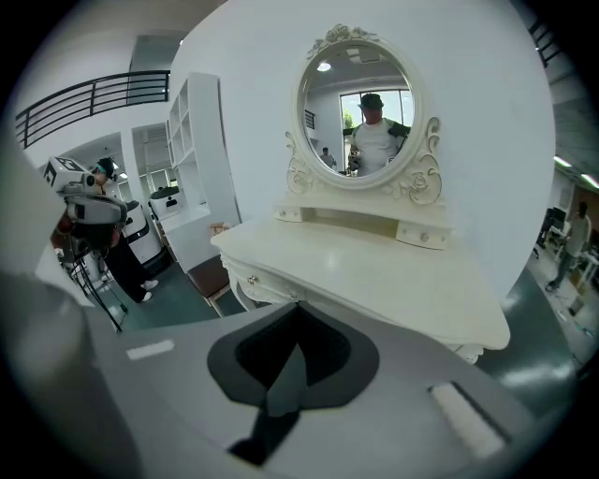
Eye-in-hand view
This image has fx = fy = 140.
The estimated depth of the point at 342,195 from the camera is 0.585 metres.
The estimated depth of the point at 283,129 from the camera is 0.616 metres.
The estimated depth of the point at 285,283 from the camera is 0.394 metres.
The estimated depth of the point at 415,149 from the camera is 0.354 metres.
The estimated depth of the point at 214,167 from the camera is 0.951 metres.
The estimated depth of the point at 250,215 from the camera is 1.118 metres.
